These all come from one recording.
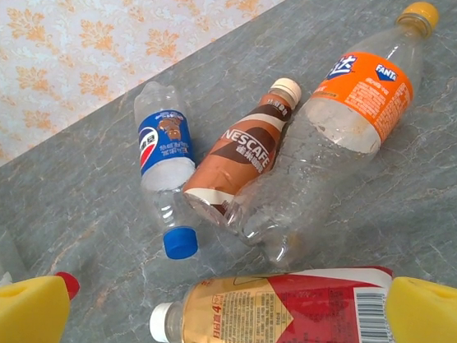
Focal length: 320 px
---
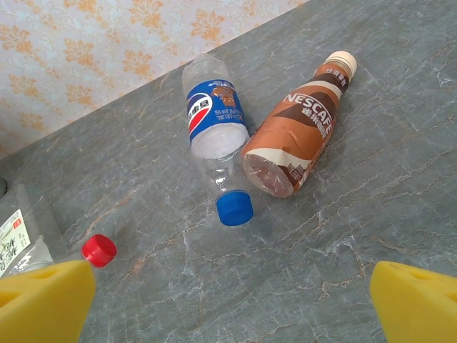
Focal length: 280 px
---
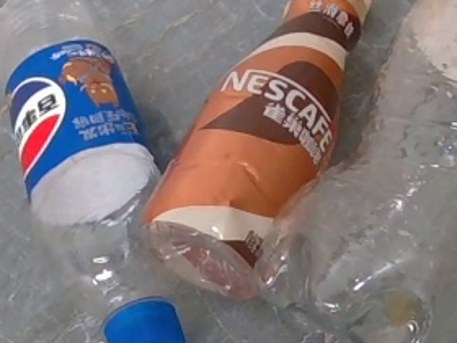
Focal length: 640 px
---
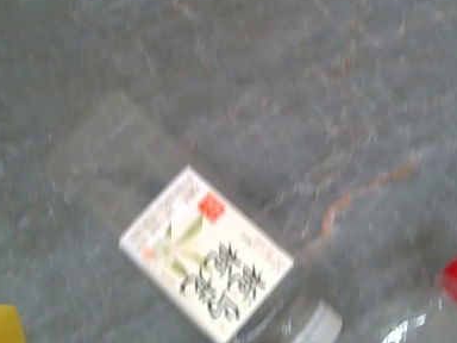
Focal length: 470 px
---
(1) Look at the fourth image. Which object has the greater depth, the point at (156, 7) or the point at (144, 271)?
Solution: The point at (156, 7)
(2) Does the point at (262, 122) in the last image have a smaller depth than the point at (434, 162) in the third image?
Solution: No
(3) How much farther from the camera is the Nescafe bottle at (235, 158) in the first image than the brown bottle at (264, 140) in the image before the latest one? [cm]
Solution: 3.8 cm
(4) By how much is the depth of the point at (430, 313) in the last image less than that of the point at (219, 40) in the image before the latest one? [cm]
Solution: 8.4 cm
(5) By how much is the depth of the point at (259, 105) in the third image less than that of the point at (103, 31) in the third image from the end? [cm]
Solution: 19.3 cm
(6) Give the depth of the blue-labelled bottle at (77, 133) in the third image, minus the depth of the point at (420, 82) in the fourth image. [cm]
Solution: -4.6 cm
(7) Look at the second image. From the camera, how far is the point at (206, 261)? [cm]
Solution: 26.3 cm
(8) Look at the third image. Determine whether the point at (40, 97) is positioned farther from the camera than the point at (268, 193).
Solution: Yes
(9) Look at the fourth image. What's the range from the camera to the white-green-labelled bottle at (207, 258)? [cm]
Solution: 25.5 cm
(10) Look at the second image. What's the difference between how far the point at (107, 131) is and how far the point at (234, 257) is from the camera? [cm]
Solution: 23.3 cm
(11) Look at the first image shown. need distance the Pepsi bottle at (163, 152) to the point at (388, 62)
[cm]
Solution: 22.0 cm
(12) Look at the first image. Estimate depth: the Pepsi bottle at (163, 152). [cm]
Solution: 33.6 cm
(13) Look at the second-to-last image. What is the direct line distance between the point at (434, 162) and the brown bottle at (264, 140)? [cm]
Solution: 6.3 cm
